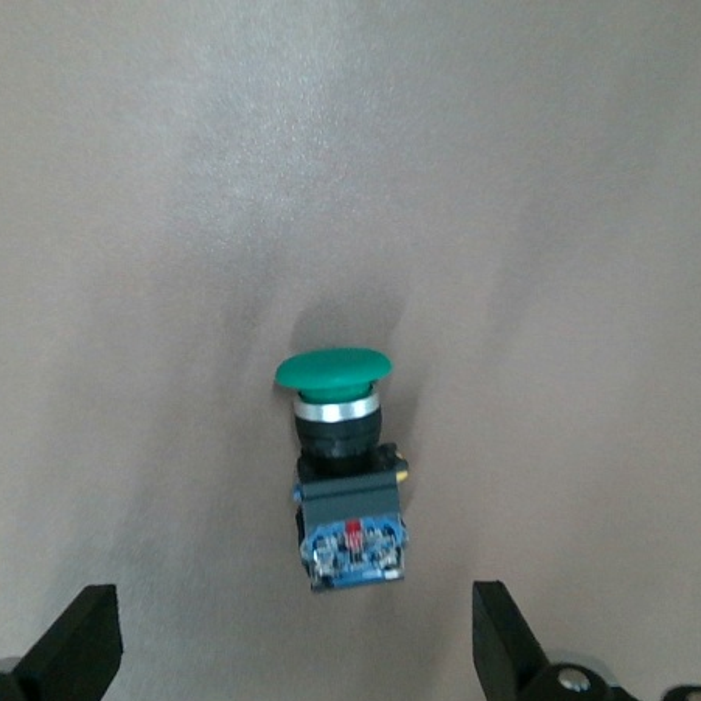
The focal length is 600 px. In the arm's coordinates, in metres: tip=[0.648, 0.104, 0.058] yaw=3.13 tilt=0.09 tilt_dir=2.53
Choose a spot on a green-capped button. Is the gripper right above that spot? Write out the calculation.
Green-capped button: pixel (339, 373)
Going straight down, the gripper lands at: (292, 519)
Offset right in the image: about 0.015 m
Offset up in the image: about 0.054 m
Image right, in the arm's axes = (cos(yaw), sin(yaw)) = (cos(3.13), sin(3.13)) = (-1.000, 0.012)
Image up, in the arm's axes = (-sin(yaw), cos(yaw)) = (-0.012, -1.000)
Move = offset right * image right + offset up * image up = 0.015 * (-1.000, 0.012) + 0.054 * (-0.012, -1.000) = (-0.016, -0.054) m
New position = tip + move = (0.648, 0.104) + (-0.016, -0.054) = (0.632, 0.050) m
Distance to move = sqrt((-0.016)^2 + (-0.054)^2) = 0.056 m
Lined up (within 0.02 m)? 0.056 >= 0.02, so no
